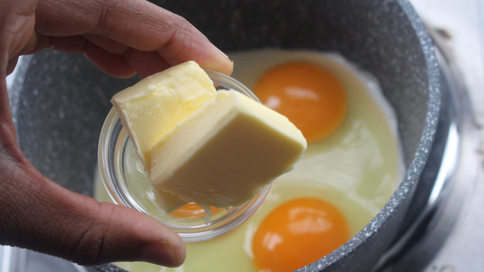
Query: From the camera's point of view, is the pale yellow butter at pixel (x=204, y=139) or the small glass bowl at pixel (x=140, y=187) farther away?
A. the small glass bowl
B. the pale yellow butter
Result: A. the small glass bowl
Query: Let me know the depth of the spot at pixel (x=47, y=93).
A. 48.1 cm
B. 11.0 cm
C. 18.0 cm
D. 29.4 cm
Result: D. 29.4 cm
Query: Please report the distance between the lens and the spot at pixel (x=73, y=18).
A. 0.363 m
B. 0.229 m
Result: B. 0.229 m
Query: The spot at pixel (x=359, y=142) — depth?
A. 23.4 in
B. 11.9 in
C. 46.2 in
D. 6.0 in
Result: B. 11.9 in
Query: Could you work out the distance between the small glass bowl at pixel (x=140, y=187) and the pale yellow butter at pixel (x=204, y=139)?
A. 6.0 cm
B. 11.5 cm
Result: A. 6.0 cm
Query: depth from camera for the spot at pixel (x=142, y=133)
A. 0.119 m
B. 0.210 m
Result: B. 0.210 m
